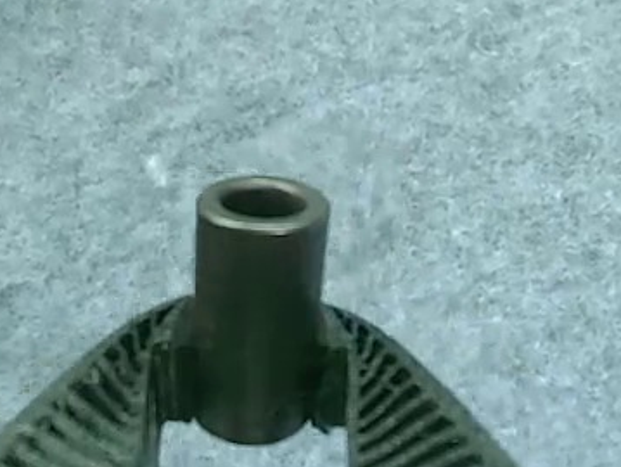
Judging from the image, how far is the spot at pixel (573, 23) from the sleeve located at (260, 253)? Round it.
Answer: 14 cm
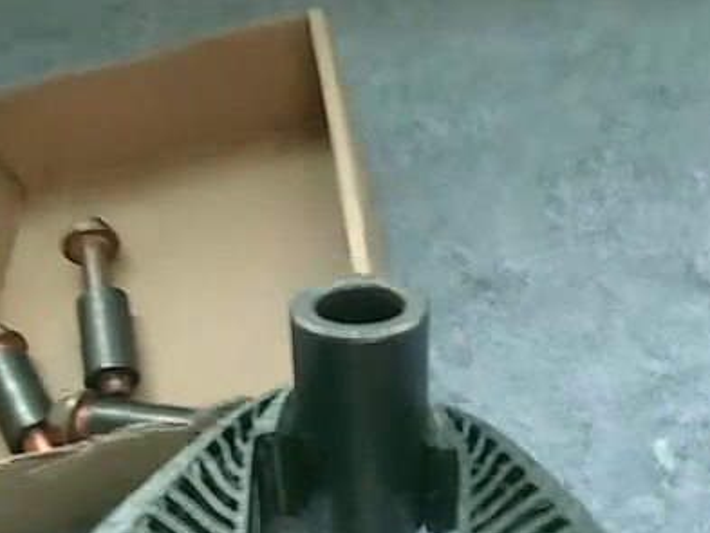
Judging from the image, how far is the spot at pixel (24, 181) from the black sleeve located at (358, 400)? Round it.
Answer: 28 cm
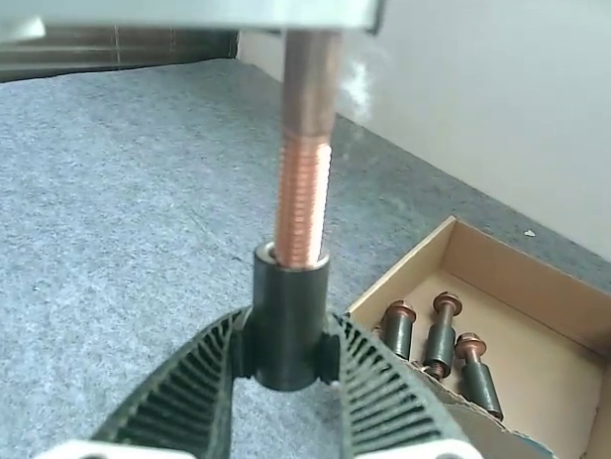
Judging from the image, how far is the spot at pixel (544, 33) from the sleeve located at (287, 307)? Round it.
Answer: 42 cm
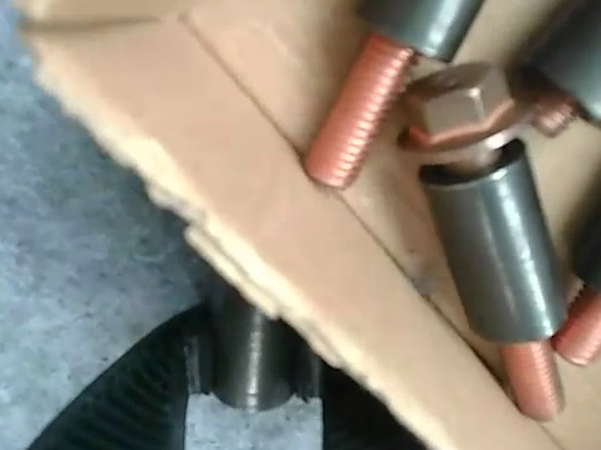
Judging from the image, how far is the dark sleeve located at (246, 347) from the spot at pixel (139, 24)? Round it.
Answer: 6 cm
